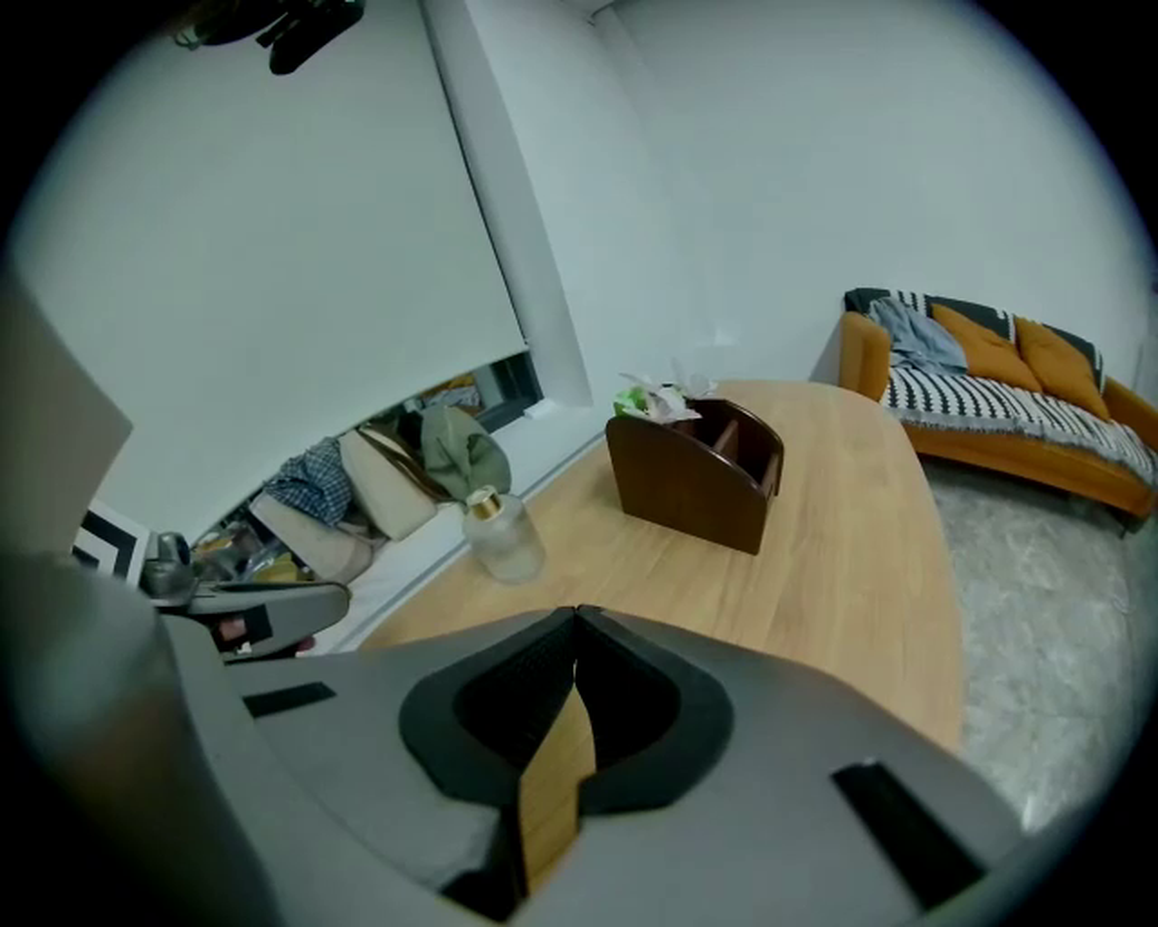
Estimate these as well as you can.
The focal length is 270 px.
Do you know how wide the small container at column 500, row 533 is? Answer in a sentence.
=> The estimated width of the small container at column 500, row 533 is 65 mm.
